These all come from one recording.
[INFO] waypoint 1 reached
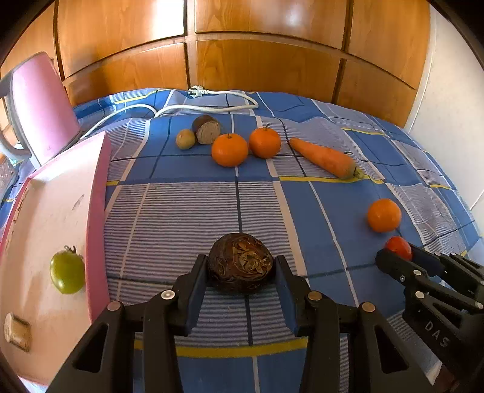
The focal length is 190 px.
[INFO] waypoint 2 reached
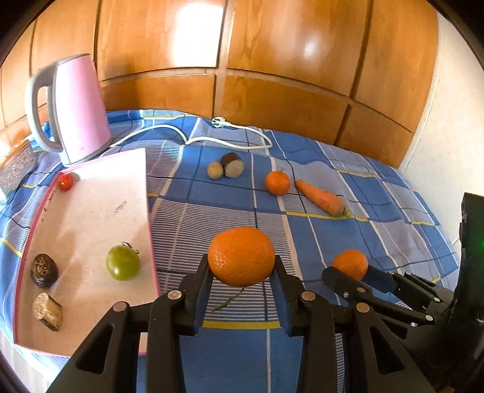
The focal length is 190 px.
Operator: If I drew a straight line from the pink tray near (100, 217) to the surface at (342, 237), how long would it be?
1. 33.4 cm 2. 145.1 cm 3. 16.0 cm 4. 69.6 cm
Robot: 1. 33.4 cm
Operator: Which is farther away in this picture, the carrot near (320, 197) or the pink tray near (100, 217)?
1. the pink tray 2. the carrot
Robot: 2. the carrot
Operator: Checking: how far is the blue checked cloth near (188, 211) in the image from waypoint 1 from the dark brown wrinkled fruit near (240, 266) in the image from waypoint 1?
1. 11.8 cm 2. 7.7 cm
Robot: 2. 7.7 cm
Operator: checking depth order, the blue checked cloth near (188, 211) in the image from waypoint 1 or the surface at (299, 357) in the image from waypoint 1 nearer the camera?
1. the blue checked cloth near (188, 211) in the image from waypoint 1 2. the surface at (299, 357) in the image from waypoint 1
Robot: 2. the surface at (299, 357) in the image from waypoint 1
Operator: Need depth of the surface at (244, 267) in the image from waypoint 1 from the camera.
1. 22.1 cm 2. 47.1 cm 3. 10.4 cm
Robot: 3. 10.4 cm
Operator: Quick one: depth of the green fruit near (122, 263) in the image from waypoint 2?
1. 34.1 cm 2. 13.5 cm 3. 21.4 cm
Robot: 2. 13.5 cm
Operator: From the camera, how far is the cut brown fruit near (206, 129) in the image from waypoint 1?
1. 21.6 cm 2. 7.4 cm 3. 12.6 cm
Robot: 1. 21.6 cm
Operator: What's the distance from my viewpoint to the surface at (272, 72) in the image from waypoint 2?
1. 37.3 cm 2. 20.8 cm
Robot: 1. 37.3 cm
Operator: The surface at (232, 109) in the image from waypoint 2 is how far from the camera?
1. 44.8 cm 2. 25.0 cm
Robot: 1. 44.8 cm
